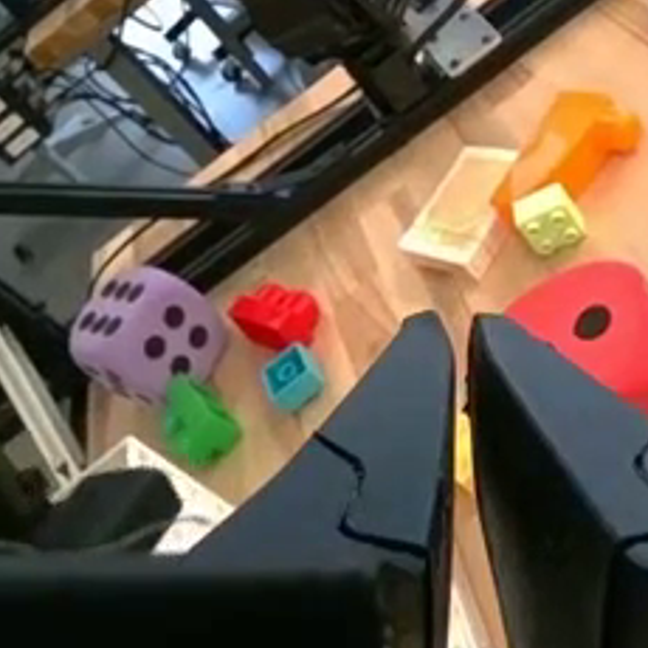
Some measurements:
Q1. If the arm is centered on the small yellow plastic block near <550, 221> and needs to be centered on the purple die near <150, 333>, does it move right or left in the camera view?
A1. Left

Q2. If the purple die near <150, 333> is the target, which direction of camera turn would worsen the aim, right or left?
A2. Right

